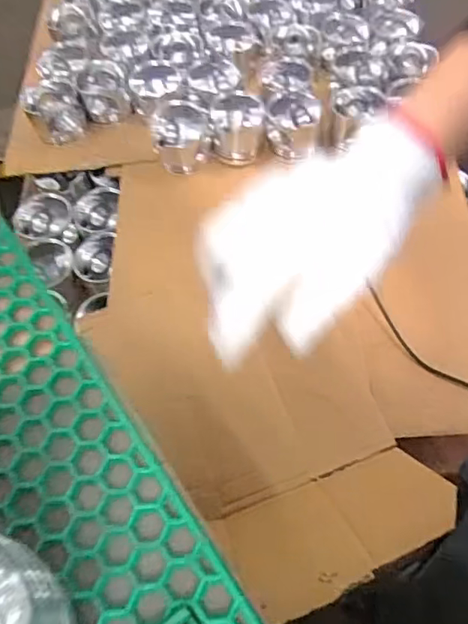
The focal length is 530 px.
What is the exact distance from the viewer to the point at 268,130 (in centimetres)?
82.9

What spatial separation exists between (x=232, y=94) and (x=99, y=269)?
0.35 meters

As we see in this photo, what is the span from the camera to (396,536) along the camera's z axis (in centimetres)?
44.3

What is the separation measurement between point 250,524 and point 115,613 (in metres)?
0.43

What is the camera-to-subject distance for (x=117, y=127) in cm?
89.8

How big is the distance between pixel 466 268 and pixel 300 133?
0.33 meters

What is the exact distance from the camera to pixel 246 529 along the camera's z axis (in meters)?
0.56

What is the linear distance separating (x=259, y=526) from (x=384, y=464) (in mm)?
159

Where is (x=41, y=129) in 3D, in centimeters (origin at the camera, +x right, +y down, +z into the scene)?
(-31.6, -30.1, 87.7)

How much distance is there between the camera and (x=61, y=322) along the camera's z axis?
222 millimetres

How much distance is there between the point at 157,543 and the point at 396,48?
0.95 metres

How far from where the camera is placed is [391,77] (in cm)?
85.9

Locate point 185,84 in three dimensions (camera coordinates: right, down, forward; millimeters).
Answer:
(-80, -379, 868)

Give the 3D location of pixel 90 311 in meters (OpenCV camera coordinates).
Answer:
(-0.197, -0.001, 0.739)

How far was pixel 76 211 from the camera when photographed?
852 millimetres

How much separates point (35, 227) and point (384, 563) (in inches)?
27.82

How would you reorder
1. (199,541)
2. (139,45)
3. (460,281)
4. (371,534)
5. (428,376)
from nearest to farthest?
(199,541), (371,534), (428,376), (460,281), (139,45)

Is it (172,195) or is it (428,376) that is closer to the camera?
(428,376)

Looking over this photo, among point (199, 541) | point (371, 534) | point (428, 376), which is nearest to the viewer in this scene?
point (199, 541)

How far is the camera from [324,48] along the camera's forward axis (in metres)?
0.94

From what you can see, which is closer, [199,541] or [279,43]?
[199,541]

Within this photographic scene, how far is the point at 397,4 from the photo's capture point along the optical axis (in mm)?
955

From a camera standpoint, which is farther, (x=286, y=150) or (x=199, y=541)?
(x=286, y=150)
